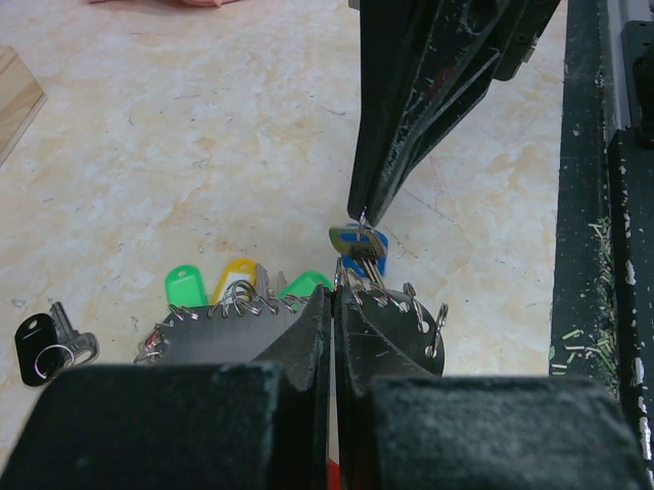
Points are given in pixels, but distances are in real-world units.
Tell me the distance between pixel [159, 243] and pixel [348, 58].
About 26.8 cm
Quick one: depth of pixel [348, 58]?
About 40.5 cm
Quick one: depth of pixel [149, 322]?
About 23.7 cm
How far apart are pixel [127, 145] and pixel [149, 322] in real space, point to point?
About 17.9 cm
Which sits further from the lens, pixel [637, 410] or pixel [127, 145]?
Pixel [127, 145]
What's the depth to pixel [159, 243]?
About 27.2 cm
